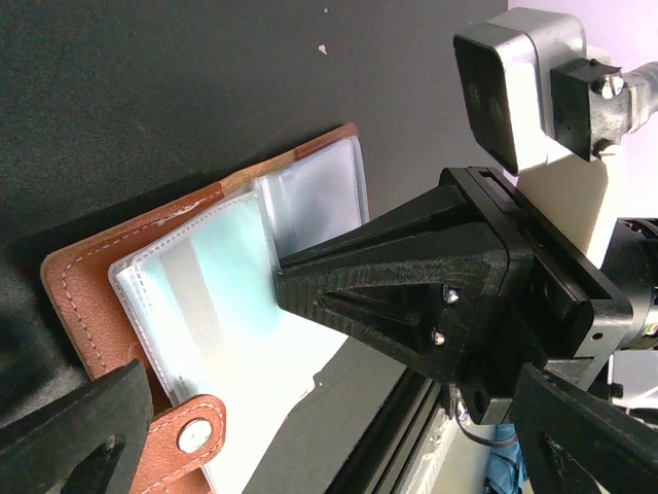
### What is the separation between the fingertips and the card holder @ [74, 272] (cm)?
6.7 cm

